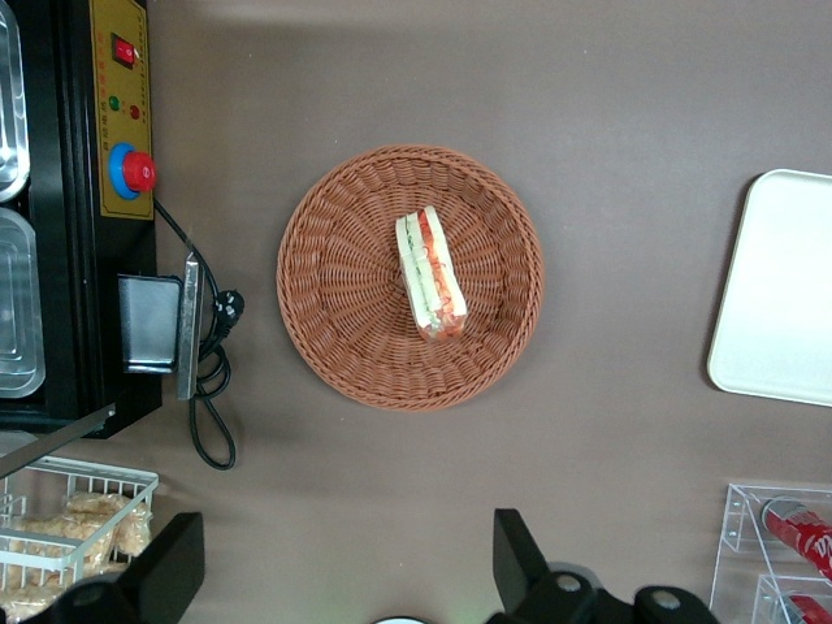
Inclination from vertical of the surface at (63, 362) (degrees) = 87°
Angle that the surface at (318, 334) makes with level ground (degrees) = 54°
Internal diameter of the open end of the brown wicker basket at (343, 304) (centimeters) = 27 cm
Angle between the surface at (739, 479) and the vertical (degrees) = 90°
